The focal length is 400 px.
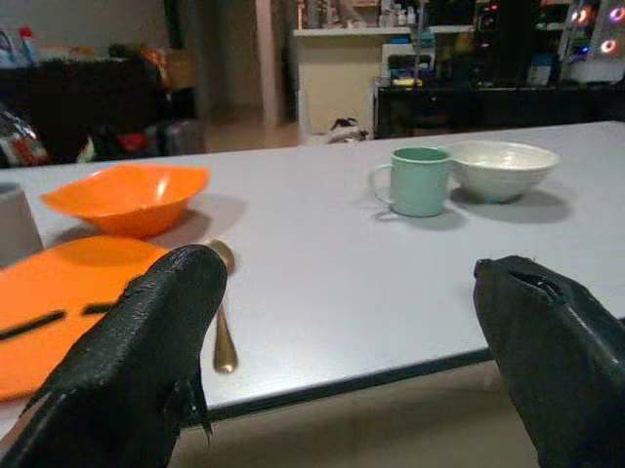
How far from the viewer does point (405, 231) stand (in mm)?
493

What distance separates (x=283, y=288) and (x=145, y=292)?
1.055 feet

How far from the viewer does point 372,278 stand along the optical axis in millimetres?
400

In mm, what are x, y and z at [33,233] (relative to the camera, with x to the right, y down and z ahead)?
(-322, -1, 452)

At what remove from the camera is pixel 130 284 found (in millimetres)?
76

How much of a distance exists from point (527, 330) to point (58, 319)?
0.371 meters

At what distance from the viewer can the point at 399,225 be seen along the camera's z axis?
0.508 metres

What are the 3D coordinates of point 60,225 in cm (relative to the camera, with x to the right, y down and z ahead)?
(-33.8, -1.1, 52.3)

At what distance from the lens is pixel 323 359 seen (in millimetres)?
301

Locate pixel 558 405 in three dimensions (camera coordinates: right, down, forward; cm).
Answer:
(4.2, 3.0, 6.8)

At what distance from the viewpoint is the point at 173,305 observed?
72 millimetres

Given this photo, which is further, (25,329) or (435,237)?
(435,237)

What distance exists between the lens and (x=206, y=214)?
55.9 cm

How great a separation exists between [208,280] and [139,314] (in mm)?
25

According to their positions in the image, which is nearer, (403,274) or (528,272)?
(528,272)

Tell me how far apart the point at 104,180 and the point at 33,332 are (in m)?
0.287

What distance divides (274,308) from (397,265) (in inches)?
5.58

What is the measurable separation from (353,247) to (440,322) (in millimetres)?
152

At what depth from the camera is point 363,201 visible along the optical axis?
22.93 inches

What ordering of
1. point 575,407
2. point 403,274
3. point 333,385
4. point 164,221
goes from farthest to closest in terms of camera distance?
1. point 164,221
2. point 403,274
3. point 333,385
4. point 575,407

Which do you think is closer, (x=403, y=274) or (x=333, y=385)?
(x=333, y=385)

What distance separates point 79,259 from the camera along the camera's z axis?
16.43 inches

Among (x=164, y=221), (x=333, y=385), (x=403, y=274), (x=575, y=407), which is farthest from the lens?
(x=164, y=221)
